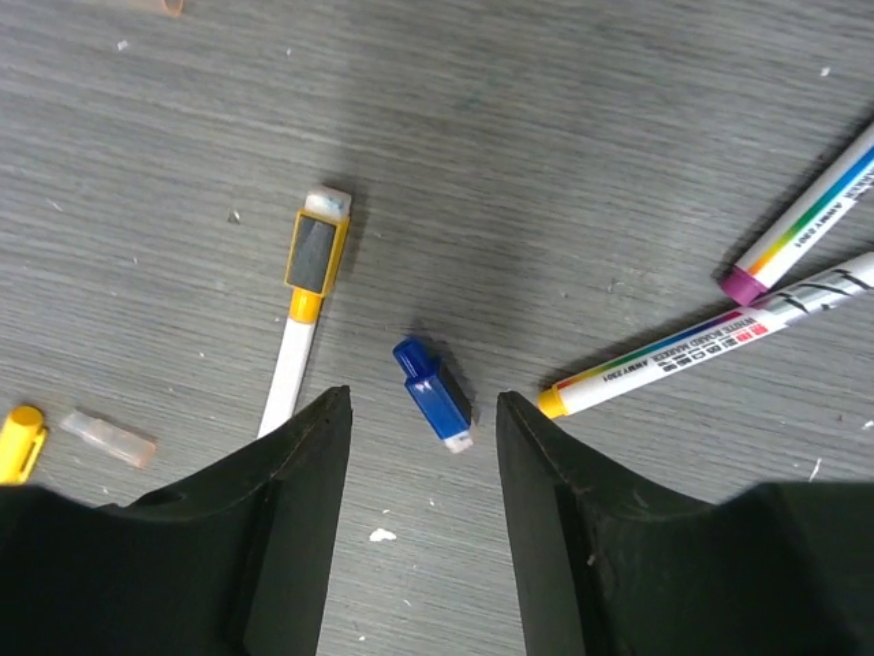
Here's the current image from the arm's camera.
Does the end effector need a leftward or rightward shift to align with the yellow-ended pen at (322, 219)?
left
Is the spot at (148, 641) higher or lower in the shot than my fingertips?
lower
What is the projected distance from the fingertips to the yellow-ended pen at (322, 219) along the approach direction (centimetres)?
3.9
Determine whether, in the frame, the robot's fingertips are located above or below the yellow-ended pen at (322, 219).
below
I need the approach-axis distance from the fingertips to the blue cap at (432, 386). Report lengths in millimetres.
12
